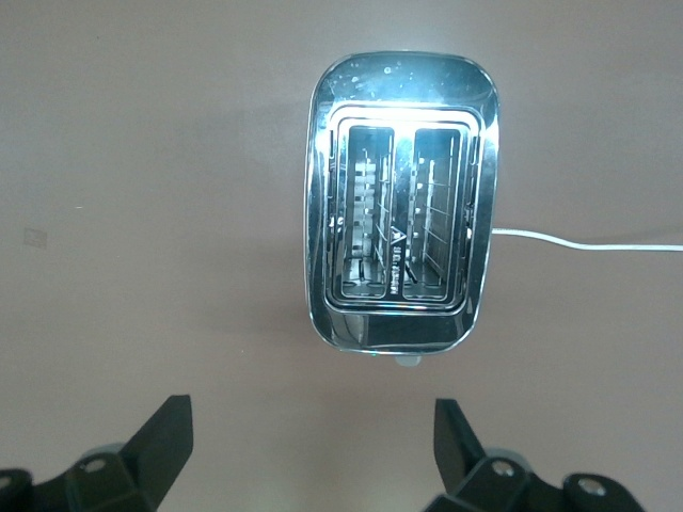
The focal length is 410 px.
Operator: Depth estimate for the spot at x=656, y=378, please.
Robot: 556 mm
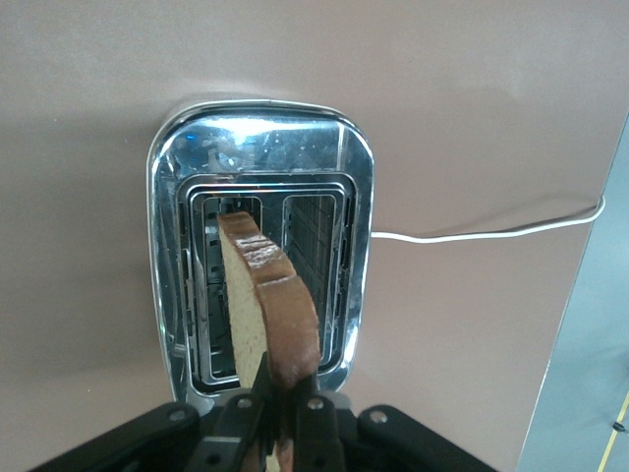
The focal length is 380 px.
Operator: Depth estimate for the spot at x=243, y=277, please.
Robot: 161 mm
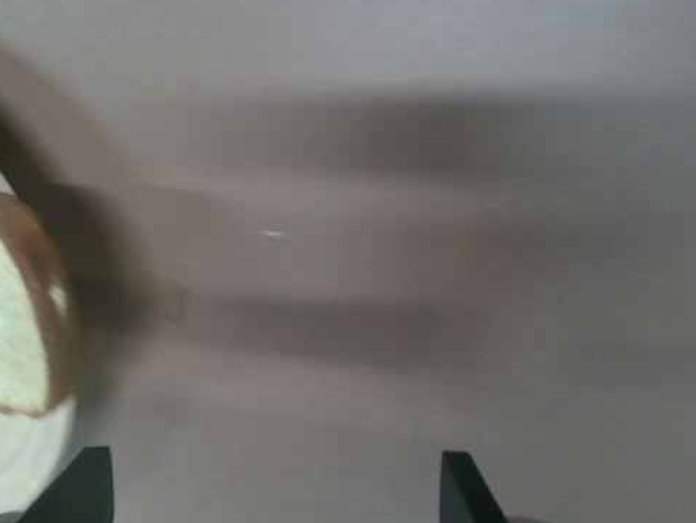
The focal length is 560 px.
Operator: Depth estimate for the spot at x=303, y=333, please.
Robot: 270 mm
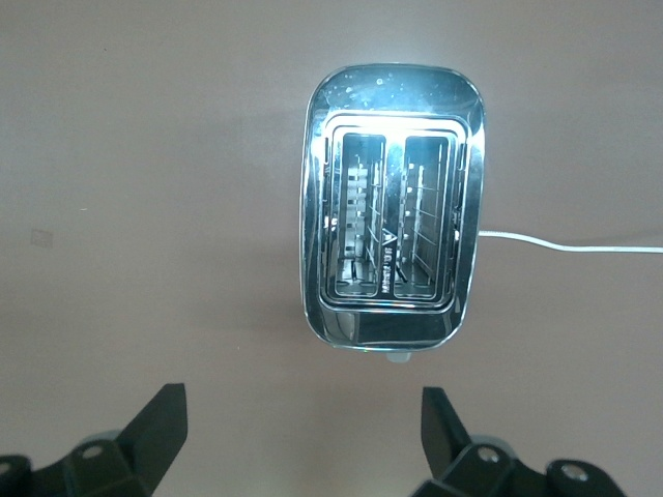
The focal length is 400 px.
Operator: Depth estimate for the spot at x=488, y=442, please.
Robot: 581 mm
